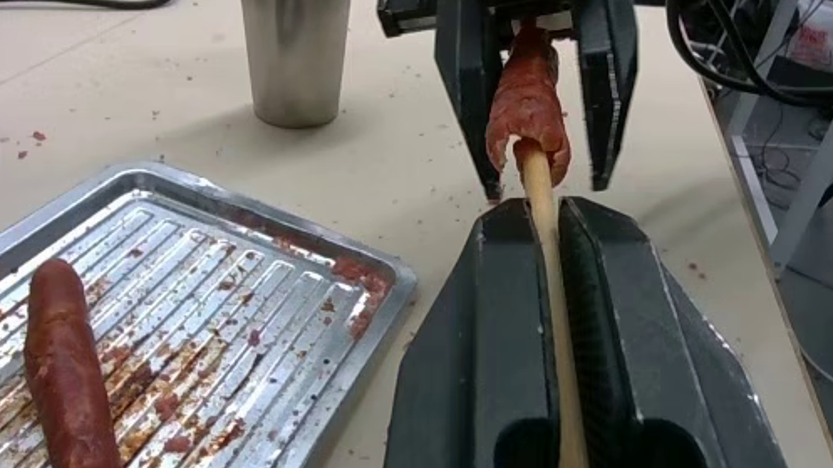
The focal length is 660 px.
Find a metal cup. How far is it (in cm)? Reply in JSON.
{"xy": [297, 27], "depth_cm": 34.5}
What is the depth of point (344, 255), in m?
0.27
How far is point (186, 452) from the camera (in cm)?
19.4
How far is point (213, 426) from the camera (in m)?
0.20
